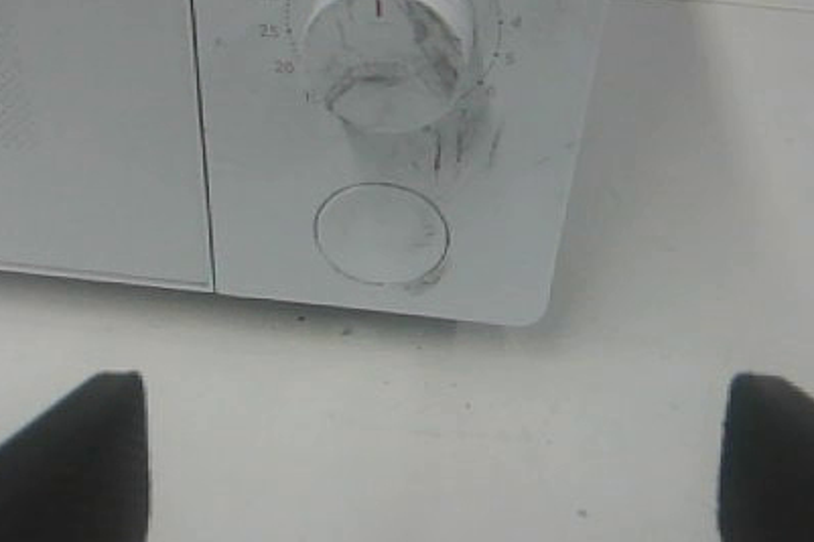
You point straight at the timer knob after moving 0.009 m to the left and 0.025 m up.
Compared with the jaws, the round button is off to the left.
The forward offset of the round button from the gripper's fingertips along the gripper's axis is 0.144 m.
